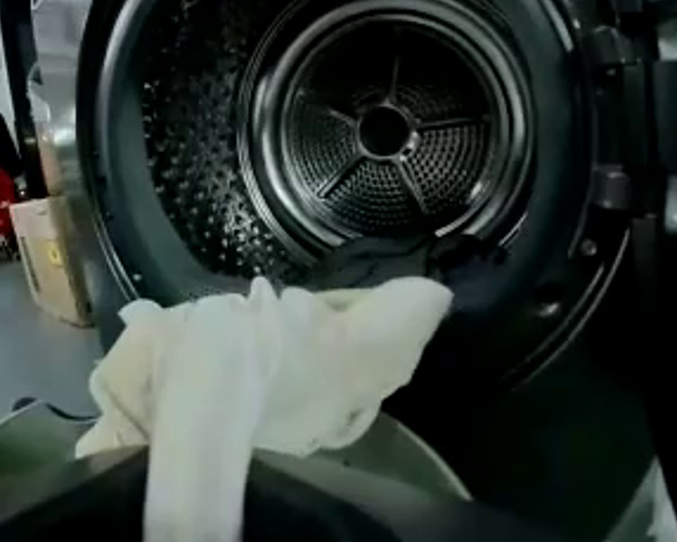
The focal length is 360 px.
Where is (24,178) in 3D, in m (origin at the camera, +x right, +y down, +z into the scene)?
(-2.639, -0.859, 2.209)

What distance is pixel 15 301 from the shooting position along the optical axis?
124.4 centimetres

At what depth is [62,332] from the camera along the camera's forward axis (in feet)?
3.191

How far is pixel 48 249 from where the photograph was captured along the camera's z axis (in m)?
0.928

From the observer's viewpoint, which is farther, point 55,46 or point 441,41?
point 441,41

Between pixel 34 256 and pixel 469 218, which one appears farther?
pixel 34 256

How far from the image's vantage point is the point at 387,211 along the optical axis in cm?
71.1

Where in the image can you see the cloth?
(226, 377)

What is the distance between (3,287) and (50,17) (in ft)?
6.796

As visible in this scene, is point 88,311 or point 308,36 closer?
point 308,36

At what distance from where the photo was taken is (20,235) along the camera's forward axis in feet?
3.388

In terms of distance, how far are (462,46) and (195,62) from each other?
0.449 m

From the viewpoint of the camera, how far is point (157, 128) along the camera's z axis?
490 mm

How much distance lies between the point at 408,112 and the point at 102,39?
51.7 cm

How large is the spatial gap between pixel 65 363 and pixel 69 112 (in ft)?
2.796

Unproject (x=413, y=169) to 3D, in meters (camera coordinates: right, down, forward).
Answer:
(0.140, -0.181, 0.671)

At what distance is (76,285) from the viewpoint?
955 mm

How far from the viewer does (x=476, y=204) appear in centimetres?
64.9
